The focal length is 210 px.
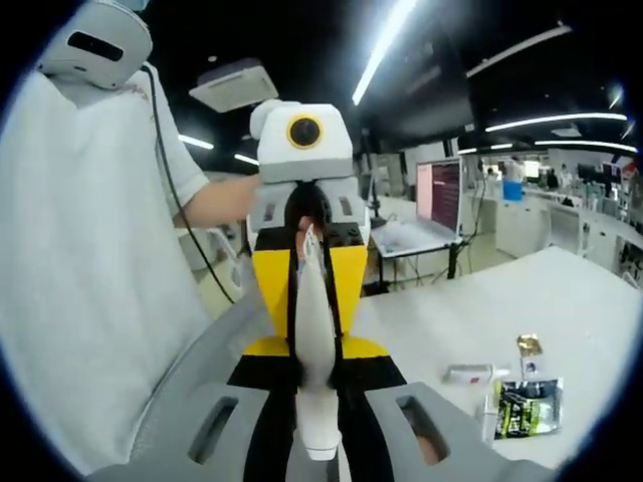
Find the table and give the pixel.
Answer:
(563, 302)

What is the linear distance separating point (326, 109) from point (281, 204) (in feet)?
0.27

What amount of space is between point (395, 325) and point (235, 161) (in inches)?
209.63

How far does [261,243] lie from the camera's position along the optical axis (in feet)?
0.39

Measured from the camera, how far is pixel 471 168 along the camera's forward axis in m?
4.15

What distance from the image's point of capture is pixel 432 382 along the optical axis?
26.5cm

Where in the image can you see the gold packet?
(529,346)

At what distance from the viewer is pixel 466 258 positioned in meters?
2.25

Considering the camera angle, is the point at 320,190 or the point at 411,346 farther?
the point at 411,346

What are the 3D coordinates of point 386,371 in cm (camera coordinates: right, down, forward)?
(2.7, 5.1, 7.0)

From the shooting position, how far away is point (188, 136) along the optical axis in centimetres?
319.2

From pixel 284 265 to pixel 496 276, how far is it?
2.457ft

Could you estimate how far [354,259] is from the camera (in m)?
0.11

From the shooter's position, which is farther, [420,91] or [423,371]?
[420,91]

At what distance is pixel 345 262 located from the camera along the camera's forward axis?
11.0 cm

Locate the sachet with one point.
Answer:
[524, 407]

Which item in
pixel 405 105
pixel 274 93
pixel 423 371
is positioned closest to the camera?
pixel 423 371

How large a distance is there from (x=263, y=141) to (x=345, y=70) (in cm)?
301.0

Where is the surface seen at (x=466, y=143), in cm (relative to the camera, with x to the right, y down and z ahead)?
(390.1, -260.7, 413.1)

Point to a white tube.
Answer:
[313, 302]

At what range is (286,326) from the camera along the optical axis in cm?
9.2
